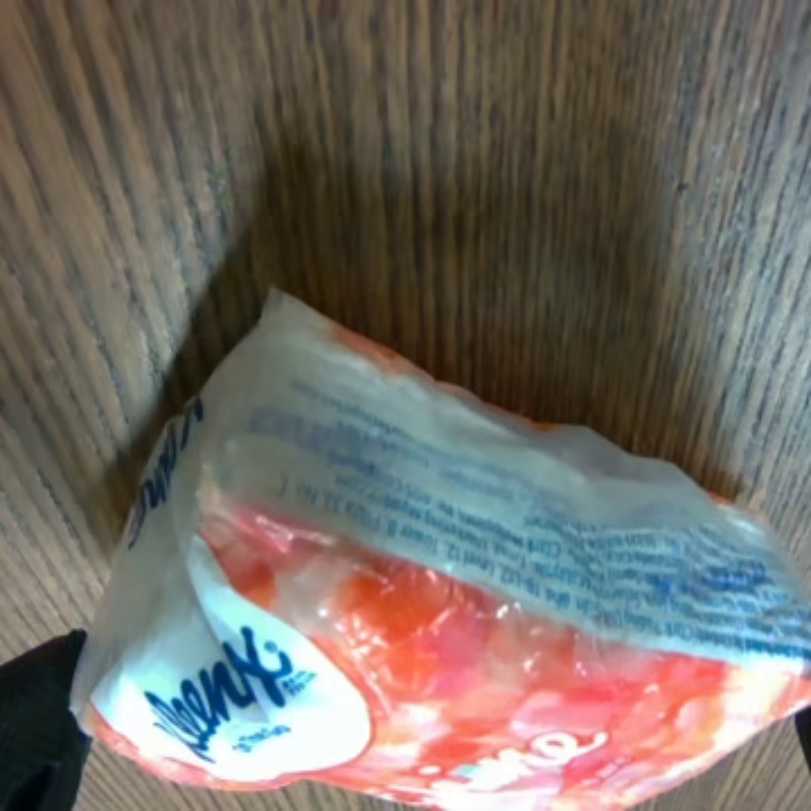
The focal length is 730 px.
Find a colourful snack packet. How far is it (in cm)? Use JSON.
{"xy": [447, 616], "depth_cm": 6.8}
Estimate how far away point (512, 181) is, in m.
0.072
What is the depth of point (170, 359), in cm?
8.6
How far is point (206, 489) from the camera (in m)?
0.065
